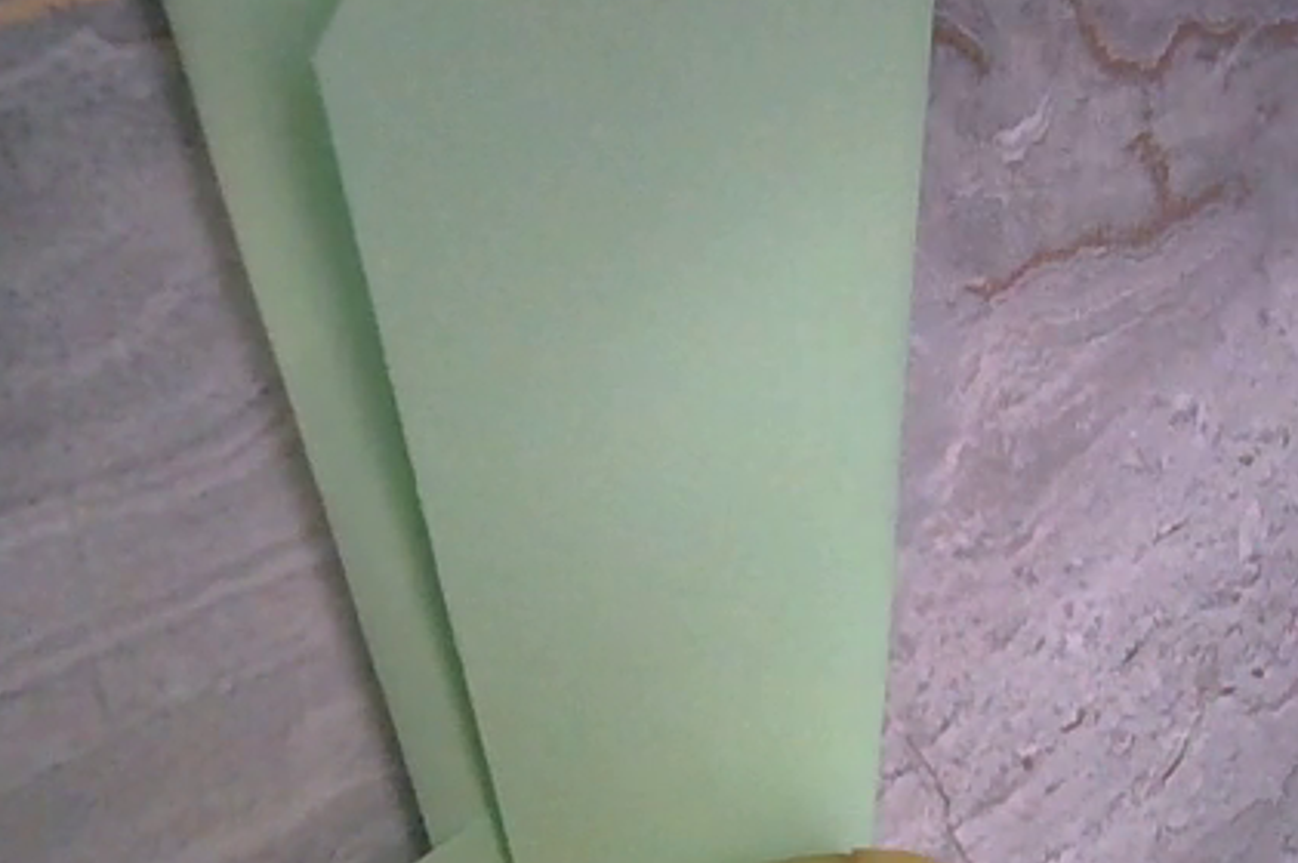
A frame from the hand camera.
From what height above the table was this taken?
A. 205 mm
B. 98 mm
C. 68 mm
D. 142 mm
C. 68 mm
